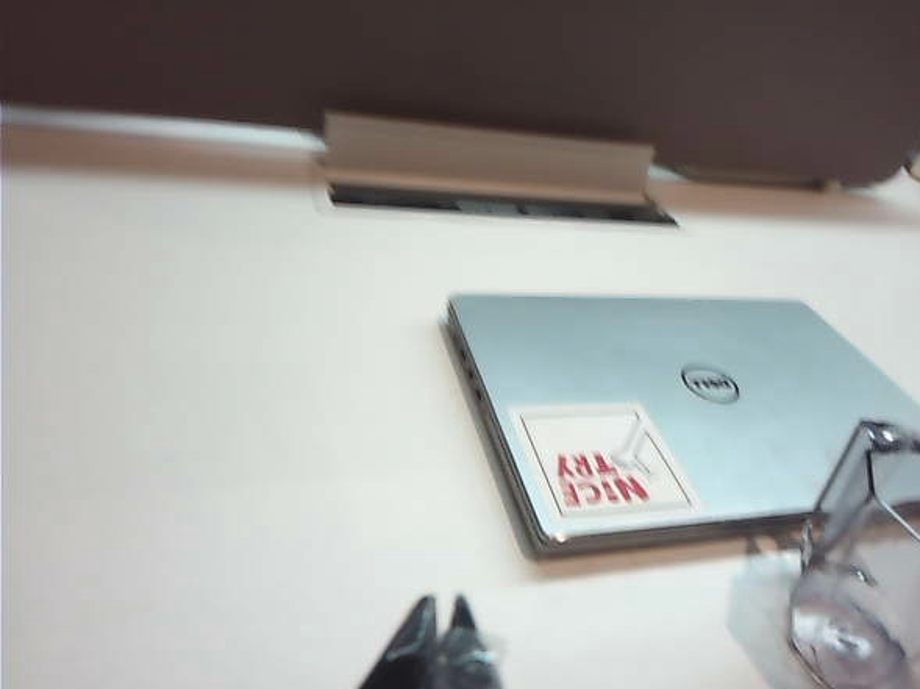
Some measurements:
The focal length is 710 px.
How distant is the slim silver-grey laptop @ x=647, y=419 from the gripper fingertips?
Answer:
35.6 centimetres
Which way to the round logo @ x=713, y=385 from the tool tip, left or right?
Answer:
Right
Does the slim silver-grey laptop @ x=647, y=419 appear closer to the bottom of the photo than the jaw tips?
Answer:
No
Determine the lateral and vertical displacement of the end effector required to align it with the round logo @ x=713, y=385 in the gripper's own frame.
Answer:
14.2 centimetres right / 18.2 centimetres down
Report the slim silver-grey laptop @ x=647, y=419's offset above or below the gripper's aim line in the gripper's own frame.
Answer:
17.7 centimetres down
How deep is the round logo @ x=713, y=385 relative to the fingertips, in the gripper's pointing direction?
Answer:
34.5 centimetres
